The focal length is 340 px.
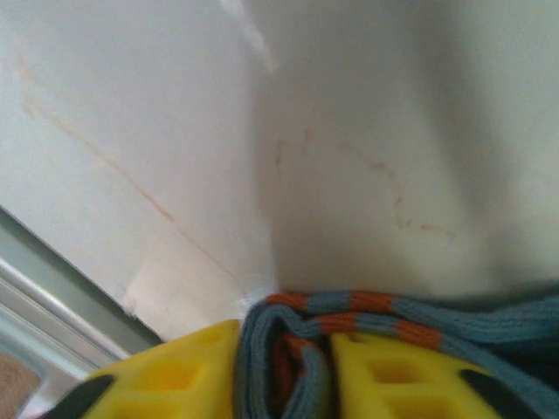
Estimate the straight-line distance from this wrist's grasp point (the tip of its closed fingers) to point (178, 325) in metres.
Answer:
0.045

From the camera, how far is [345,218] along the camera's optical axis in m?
0.067

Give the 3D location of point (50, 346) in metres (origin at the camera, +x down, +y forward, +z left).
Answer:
(0.071, 0.176, 0.119)

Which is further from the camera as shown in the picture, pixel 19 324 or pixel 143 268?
pixel 19 324

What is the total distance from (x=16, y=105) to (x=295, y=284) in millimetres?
74

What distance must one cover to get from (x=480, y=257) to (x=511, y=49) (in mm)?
37

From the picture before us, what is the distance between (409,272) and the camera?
72 millimetres

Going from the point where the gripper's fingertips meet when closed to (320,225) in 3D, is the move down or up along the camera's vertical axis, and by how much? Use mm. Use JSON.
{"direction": "up", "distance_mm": 31}

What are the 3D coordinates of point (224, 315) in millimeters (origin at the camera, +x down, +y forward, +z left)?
(33, 106, 17)

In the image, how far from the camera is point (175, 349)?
7.4 centimetres

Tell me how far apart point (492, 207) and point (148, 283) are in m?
0.094

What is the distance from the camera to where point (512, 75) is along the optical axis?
44 mm

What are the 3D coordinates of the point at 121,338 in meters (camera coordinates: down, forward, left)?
(0.058, 0.152, 0.070)

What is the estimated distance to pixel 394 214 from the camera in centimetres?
6.3

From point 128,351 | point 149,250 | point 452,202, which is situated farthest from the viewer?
point 128,351

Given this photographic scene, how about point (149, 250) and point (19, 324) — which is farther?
point (19, 324)

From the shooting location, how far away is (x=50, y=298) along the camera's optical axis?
5.46 inches

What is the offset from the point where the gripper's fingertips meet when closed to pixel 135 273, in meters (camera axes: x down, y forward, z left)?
(-0.015, 0.011, 0.046)

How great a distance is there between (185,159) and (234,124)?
1.5 centimetres

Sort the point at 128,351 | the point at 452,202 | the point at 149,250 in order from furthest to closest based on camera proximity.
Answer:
1. the point at 128,351
2. the point at 149,250
3. the point at 452,202

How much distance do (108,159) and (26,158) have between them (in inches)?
1.00

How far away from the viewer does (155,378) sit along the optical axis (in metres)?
0.069

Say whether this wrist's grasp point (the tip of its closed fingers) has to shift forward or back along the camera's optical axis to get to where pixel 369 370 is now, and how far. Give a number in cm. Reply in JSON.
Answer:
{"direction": "back", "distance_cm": 2.8}

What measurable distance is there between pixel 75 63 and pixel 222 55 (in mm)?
29

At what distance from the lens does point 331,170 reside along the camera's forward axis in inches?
2.41

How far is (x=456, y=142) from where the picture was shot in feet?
0.170
